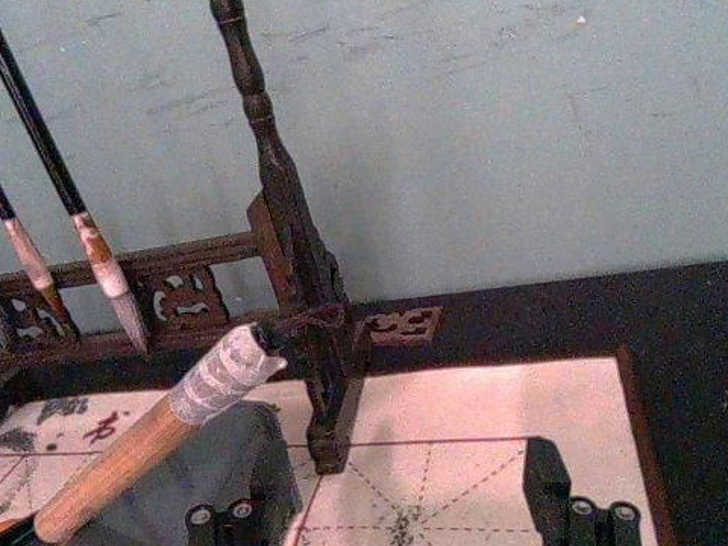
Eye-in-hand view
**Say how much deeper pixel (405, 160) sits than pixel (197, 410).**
21.8cm

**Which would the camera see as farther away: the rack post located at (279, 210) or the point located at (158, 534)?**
The rack post

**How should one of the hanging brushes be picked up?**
Grip it gently by its dark handle and keep clear of the soft bristles so they don't get bent.

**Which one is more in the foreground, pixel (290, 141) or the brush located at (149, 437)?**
The brush located at (149, 437)

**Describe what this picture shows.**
A gripper's camera looks over a calligraphy setup, with brushes hanging from a dark carved rack beside paper marked with grid lines, against a pale blue-green wall.

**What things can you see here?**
There are hanging brushes, a dark carved wooden rack, a wooden handle wrapped in pale tape, practice paper with dashed guide lines, and black gripper parts.

